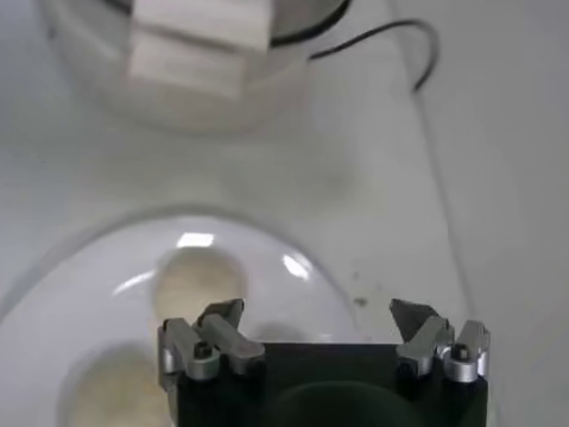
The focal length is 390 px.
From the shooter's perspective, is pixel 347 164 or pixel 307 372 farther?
pixel 347 164

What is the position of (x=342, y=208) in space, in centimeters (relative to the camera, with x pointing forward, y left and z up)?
(42.1, -6.3, 0.5)

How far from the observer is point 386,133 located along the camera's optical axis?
1.533 ft

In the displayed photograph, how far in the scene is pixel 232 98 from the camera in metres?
0.422

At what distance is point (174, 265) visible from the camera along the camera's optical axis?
0.349m

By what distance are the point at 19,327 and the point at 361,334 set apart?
0.291m

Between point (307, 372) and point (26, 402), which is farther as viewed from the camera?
point (26, 402)

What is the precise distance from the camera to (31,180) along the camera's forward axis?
0.346 m

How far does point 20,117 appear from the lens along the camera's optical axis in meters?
0.359

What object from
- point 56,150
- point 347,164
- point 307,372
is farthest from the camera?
point 347,164

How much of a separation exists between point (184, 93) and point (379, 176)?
0.232 metres

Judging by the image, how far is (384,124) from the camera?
47.0cm

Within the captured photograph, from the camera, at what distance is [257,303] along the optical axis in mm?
362

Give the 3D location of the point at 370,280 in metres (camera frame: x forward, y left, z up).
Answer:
(0.403, -0.090, -0.069)

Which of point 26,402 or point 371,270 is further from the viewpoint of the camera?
point 371,270

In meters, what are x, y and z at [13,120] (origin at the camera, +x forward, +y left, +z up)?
(0.357, 0.243, 0.083)

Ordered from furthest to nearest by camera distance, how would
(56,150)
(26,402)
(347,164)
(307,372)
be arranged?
(347,164) > (56,150) > (26,402) > (307,372)

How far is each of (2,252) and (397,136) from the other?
1.362 ft

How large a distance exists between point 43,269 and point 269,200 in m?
0.206

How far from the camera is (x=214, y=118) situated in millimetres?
410

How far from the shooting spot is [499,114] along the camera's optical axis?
45.4cm

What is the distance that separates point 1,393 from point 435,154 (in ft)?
1.587

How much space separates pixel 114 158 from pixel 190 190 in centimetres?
7.5
